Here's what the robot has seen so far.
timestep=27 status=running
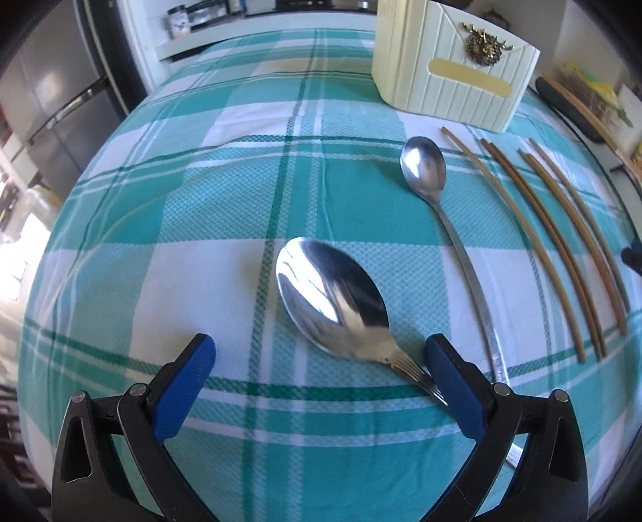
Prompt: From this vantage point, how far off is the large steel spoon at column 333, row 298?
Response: 118 mm.

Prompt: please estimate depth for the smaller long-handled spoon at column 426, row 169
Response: 144 mm.

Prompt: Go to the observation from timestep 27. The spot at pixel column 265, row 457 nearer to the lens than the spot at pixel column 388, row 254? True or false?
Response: True.

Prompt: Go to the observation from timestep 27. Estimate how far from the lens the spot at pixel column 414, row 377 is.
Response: 105 mm.

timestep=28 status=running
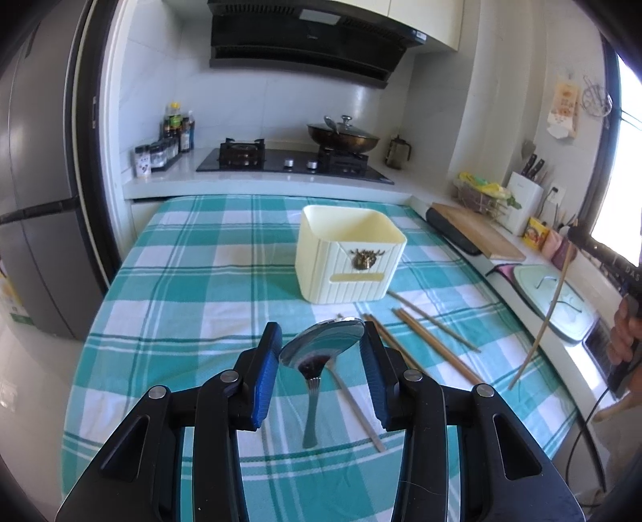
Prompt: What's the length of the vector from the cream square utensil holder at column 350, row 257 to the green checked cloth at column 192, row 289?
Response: 278 mm.

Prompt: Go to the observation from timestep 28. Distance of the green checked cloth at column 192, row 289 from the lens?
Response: 400 mm.

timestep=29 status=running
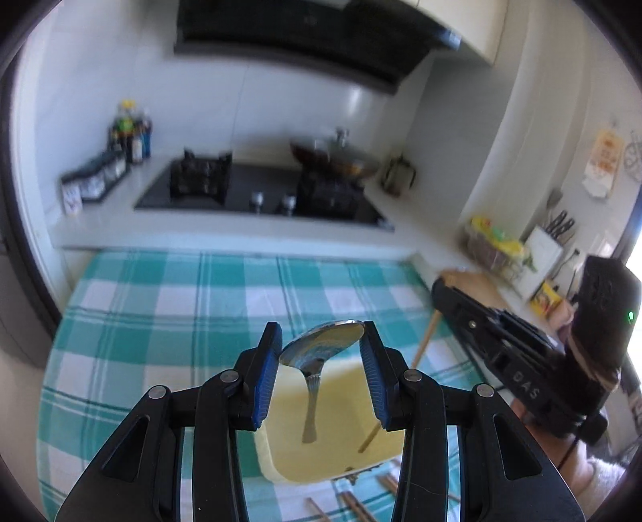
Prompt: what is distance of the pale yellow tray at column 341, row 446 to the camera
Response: 265 mm.

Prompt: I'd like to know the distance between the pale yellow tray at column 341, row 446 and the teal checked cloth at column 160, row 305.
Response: 384 mm.

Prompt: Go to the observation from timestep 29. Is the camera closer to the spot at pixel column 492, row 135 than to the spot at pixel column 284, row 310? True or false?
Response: False.

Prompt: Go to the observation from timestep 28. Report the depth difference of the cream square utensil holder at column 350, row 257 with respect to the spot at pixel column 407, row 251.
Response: -255 mm.

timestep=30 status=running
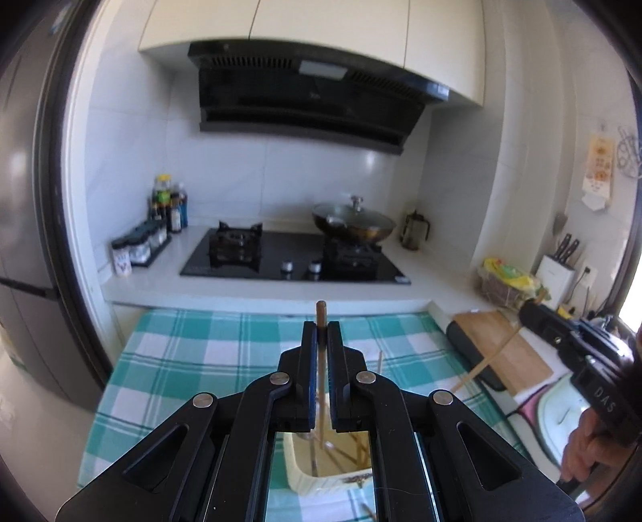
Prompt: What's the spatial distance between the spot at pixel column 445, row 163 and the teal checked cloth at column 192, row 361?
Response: 1256 mm.

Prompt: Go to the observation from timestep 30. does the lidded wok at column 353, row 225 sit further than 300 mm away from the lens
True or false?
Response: True.

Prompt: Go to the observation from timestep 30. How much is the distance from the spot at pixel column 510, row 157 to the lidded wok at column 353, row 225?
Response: 702 mm.

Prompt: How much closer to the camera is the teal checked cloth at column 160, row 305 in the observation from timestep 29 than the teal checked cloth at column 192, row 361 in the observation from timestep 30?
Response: 82 mm.

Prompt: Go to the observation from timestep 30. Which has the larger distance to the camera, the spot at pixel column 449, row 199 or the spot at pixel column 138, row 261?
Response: The spot at pixel column 449, row 199.

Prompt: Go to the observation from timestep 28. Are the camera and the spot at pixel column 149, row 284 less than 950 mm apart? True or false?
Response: True.

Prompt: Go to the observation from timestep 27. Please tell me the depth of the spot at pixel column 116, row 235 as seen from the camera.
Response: 143 mm.

